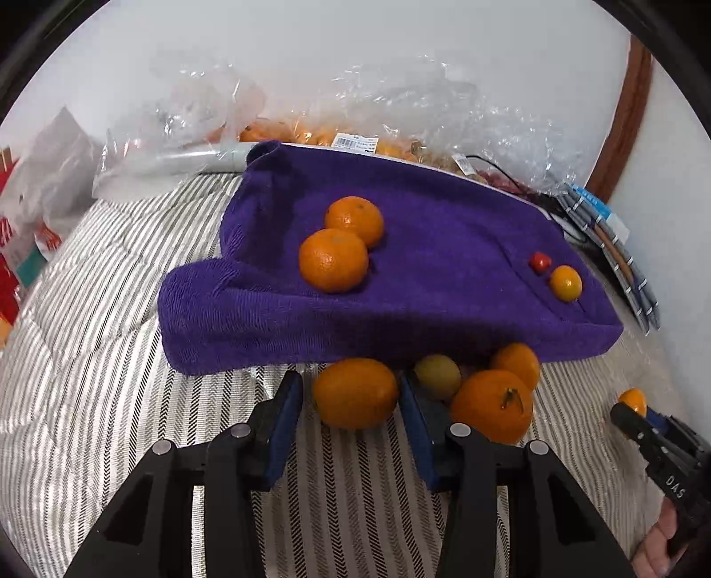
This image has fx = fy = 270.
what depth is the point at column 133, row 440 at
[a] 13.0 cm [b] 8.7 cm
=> [b] 8.7 cm
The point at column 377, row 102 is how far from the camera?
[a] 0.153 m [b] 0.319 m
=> [b] 0.319 m
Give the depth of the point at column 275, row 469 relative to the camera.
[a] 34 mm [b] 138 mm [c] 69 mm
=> [c] 69 mm
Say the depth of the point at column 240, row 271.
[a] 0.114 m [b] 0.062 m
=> [a] 0.114 m
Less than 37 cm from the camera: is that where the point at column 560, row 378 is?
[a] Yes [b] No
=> [a] Yes
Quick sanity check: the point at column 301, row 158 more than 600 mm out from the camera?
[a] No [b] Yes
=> [a] No
